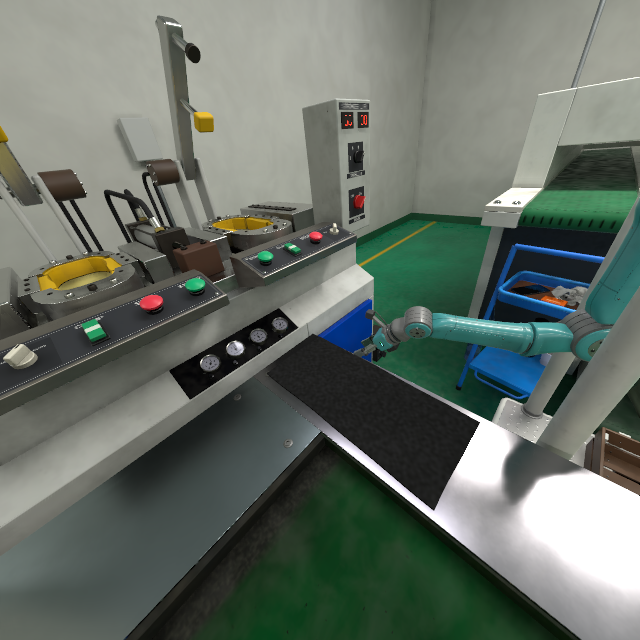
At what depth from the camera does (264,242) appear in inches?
31.55

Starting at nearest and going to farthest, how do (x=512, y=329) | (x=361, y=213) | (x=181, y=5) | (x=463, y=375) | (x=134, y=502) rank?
1. (x=134, y=502)
2. (x=512, y=329)
3. (x=361, y=213)
4. (x=463, y=375)
5. (x=181, y=5)

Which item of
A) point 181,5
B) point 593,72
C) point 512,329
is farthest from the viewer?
point 593,72

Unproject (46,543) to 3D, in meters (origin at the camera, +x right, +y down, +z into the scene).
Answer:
(-0.412, 0.337, 0.383)

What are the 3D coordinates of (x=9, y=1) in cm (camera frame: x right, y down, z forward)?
(-143.5, -147.2, 117.4)

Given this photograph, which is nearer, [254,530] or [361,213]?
[254,530]

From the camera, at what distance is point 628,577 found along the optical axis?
0.296 m

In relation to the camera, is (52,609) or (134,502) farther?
(134,502)

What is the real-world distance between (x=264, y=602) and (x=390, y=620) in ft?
0.524

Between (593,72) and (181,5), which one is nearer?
(181,5)

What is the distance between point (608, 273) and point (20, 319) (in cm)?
122.3

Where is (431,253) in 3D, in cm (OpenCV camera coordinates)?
(142.6, -85.1, 325.0)

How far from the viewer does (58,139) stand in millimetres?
1407

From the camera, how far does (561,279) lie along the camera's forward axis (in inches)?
47.57

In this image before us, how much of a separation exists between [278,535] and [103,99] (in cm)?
228.7

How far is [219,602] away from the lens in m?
0.336

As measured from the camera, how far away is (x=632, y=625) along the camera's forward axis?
26.9 cm

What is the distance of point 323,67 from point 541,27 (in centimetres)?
251.3

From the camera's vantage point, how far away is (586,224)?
99.8 cm

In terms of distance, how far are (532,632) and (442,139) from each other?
4942 millimetres

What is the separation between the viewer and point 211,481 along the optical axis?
43.3cm

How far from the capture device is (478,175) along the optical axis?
3.726 metres

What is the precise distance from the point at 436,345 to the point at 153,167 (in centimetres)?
185.6
